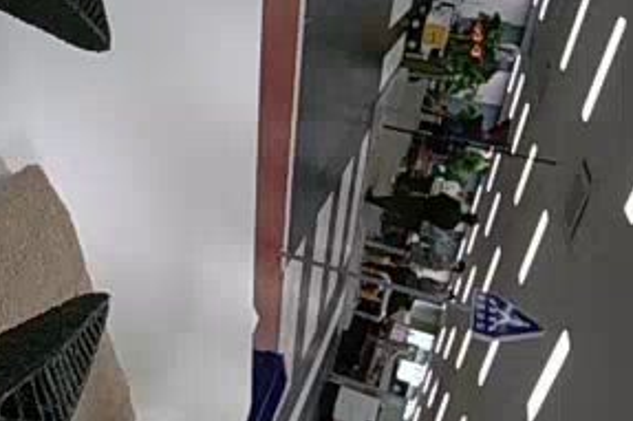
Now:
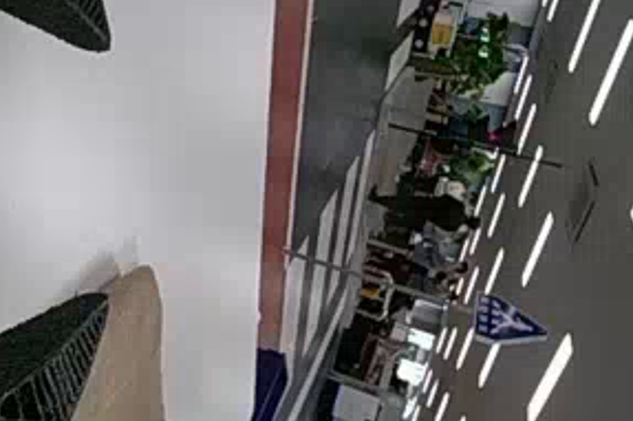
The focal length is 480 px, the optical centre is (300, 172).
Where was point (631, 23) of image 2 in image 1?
[621, 21]
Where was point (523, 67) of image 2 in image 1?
[516, 66]
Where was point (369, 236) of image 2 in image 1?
[366, 237]
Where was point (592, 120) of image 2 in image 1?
[584, 118]
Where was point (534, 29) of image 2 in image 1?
[526, 29]
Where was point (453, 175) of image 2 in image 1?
[448, 174]
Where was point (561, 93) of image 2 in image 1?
[553, 92]
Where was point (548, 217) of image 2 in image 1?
[543, 214]
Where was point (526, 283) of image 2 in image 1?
[523, 281]
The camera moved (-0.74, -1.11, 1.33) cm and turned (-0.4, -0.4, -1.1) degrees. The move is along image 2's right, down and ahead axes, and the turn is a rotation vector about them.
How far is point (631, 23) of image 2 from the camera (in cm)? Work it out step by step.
Same point in image 1: (621, 21)
Lens distortion: small
With the camera's turn undone = (621, 21) rotated by (0.4, 0.4, 1.1) degrees = (629, 23)
Disparity in x = 629 - 631 = -2 px, too small to triangulate
Depth ≈ 530.3 cm
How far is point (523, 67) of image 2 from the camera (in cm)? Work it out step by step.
Same point in image 1: (516, 66)
Lens distortion: small
With the camera's turn undone = (516, 66) rotated by (0.4, 0.4, 1.1) degrees = (522, 66)
Disparity in x = 522 - 523 = -1 px, too small to triangulate
Depth ≈ 987.5 cm
